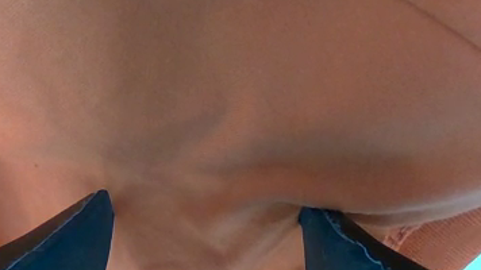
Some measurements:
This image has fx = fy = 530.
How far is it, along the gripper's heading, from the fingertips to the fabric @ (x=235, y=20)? Estimated 1.7 cm.
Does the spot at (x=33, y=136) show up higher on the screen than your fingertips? Yes.
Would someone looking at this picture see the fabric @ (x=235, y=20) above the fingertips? Yes.
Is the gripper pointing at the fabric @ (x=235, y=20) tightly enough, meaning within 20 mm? no
